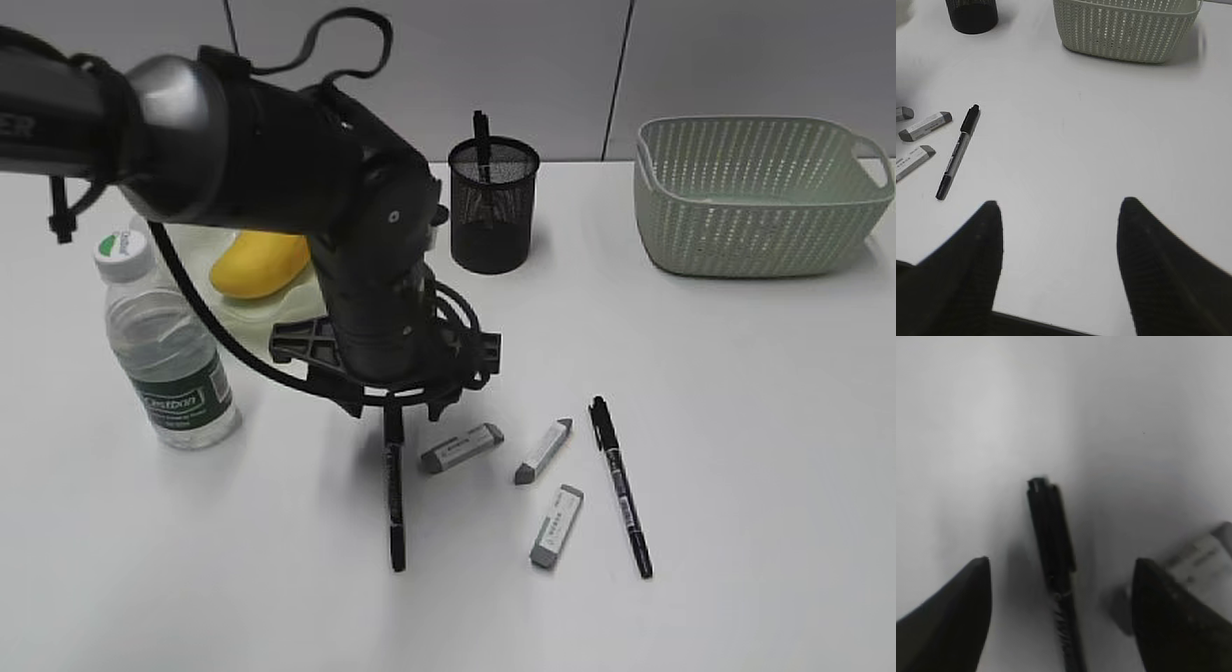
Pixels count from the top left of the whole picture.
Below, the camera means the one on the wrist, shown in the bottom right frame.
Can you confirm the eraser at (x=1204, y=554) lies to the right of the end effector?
yes
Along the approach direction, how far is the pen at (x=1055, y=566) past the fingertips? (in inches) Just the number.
1.1
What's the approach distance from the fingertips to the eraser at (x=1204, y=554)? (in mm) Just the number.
33
